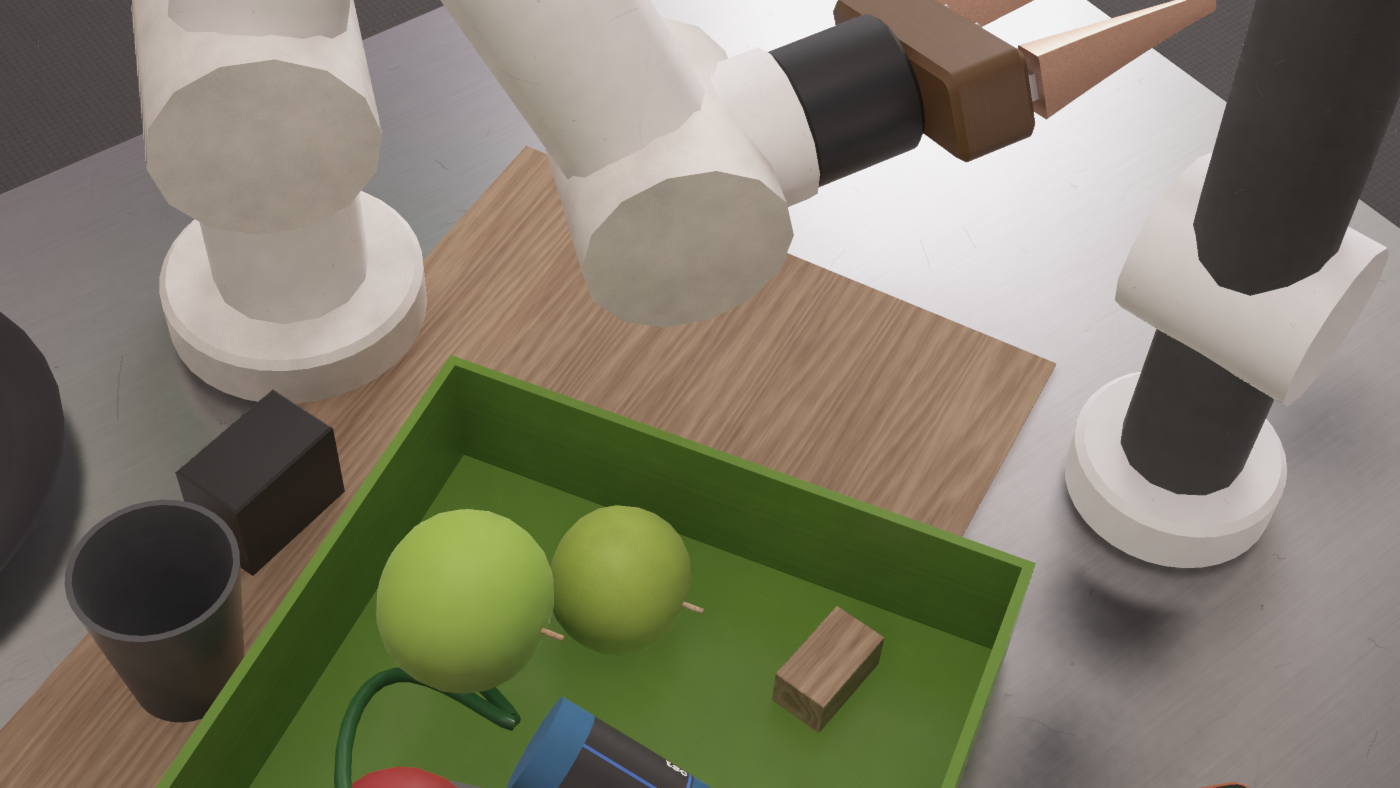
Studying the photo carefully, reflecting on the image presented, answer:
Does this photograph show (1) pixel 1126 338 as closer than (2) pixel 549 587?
No

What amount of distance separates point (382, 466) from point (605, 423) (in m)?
0.108

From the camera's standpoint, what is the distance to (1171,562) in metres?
0.912

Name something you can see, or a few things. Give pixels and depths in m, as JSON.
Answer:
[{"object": "block", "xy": [266, 477], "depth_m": 0.863}]

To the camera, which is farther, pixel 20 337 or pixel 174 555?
pixel 20 337

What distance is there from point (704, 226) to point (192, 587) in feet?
0.974

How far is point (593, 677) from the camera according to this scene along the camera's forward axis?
2.820 ft

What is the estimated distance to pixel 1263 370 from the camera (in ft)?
2.623

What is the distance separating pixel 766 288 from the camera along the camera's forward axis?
1029 mm

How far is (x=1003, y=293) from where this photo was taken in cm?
103.7

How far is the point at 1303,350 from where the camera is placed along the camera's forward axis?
78.0 centimetres

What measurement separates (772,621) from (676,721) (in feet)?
0.240

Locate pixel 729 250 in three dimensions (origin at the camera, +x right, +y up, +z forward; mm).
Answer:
(15, 71, 893)

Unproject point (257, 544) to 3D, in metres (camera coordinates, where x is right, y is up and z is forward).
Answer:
(-0.215, -0.073, 0.879)

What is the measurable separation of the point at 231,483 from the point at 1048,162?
53.6 centimetres

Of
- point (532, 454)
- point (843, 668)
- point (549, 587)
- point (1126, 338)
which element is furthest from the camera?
point (1126, 338)

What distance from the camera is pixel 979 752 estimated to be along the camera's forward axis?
0.848 m

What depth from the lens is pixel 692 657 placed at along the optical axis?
0.869 metres
